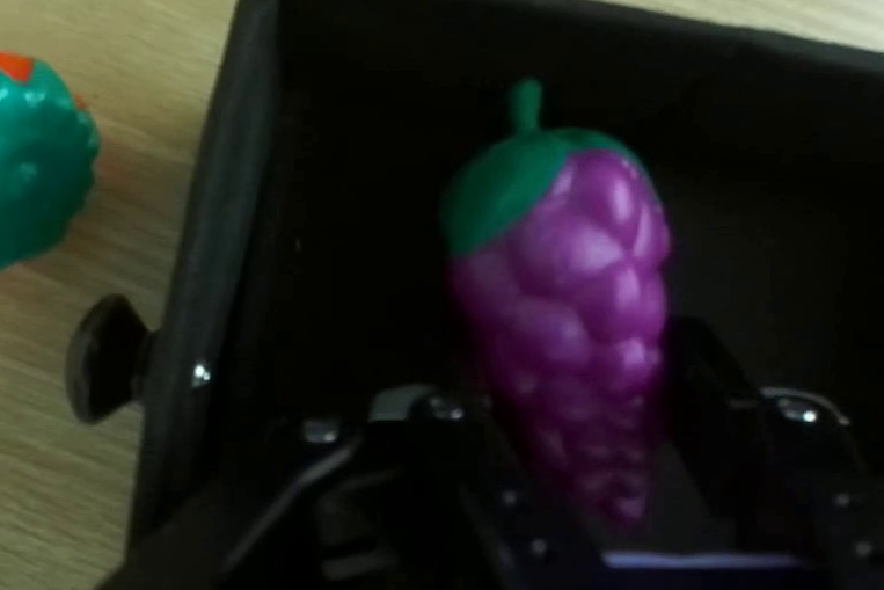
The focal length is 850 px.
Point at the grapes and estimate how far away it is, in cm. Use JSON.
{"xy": [569, 278], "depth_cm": 14.6}
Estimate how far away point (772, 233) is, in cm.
20.1
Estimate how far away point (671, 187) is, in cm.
20.0
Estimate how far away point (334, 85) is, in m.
0.18
